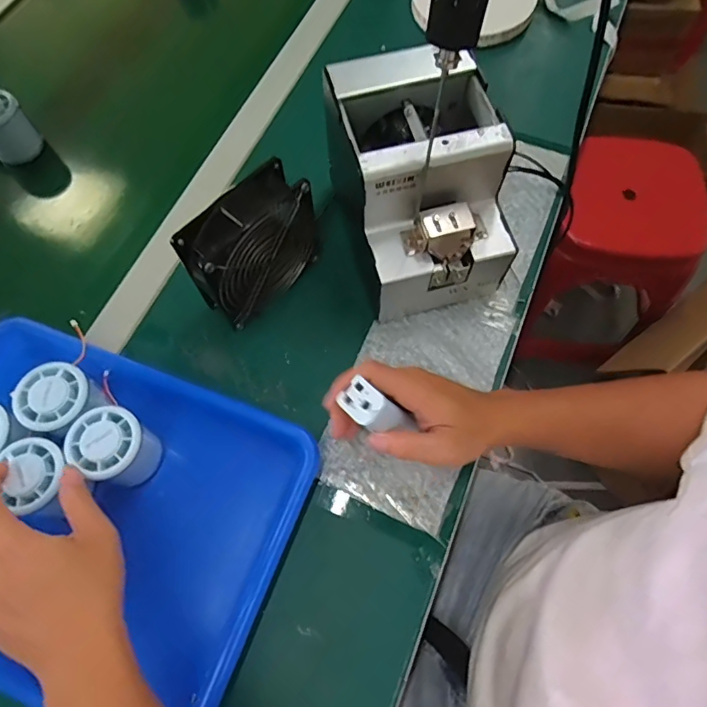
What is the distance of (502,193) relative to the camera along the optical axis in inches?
21.17

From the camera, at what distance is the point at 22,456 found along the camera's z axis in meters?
0.378

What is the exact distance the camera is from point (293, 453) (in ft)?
1.413

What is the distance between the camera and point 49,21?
1068 mm

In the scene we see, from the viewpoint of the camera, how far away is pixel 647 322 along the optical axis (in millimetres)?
1250

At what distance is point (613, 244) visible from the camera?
1041 mm

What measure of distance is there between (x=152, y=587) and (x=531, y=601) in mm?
311

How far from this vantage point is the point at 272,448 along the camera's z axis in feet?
1.429

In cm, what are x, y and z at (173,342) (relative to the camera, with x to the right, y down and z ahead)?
(-17.5, -1.1, 48.2)

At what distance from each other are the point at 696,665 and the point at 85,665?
313 mm

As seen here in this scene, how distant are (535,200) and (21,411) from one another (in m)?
0.527

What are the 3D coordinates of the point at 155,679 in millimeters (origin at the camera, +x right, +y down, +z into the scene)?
(-152, 250, 380)

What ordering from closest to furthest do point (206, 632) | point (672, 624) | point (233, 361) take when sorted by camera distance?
point (672, 624) < point (206, 632) < point (233, 361)

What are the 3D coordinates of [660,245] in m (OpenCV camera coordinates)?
(0.623, -0.220, 1.005)

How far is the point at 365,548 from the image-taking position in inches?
16.17

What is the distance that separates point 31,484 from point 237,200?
0.896ft

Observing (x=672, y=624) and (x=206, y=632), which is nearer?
(x=672, y=624)

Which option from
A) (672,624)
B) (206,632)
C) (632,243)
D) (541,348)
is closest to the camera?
(672,624)

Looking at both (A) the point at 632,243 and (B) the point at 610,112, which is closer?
(A) the point at 632,243

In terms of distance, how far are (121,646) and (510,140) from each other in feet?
1.425

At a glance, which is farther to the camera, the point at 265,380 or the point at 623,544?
the point at 265,380

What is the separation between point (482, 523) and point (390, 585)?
0.188 meters

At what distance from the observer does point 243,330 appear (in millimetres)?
482
